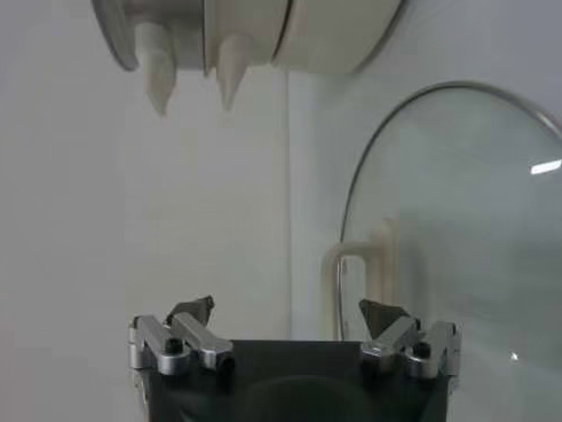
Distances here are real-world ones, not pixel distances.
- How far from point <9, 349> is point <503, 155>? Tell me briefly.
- The distance of point <503, 155> from point <9, 349> is about 66.4 cm.
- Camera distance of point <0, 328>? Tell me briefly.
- Measured from the camera, point <0, 328> is 54.1 cm away.
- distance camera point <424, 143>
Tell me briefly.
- The z-distance from the camera to point <424, 143> is 25.8 cm.
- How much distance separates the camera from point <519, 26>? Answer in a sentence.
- The estimated depth of point <519, 26> from the camera is 18.7 cm.
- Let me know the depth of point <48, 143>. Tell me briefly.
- Along the camera's viewing axis, point <48, 143> is 56.8 cm out.
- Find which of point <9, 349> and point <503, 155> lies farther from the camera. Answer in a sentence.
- In terms of distance to the camera, between point <9, 349> and point <503, 155> the larger belongs to point <9, 349>.
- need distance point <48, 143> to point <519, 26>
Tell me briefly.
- As the crow flies, point <48, 143> to point <519, 26> is 60.9 cm.
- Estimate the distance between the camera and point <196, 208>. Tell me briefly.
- Point <196, 208> appears at a camera distance of 60.6 cm.
